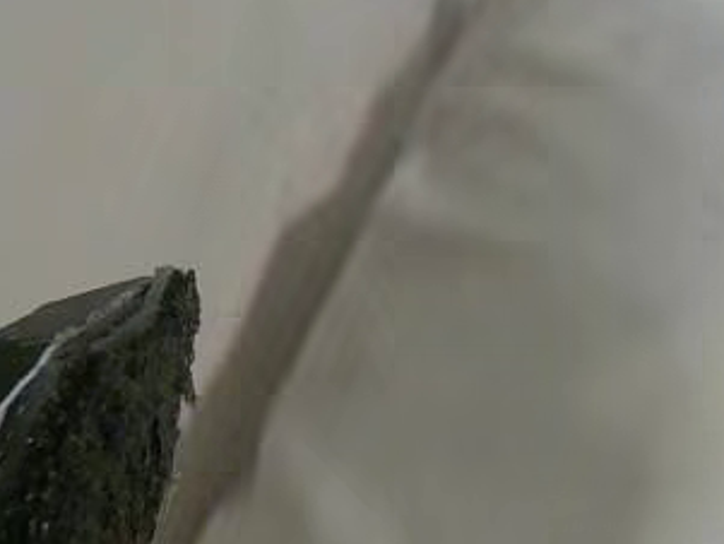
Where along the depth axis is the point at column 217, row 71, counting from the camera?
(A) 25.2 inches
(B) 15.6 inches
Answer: B
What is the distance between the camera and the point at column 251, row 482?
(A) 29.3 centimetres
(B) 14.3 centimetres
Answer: A
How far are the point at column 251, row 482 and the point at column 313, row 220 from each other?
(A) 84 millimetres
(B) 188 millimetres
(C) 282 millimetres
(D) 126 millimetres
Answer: D
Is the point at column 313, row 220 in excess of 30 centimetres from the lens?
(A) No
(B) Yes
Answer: B
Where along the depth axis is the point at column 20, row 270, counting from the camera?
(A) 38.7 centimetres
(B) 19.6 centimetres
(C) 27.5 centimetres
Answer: C
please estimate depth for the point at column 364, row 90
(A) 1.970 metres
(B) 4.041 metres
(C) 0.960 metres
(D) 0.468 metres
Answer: D
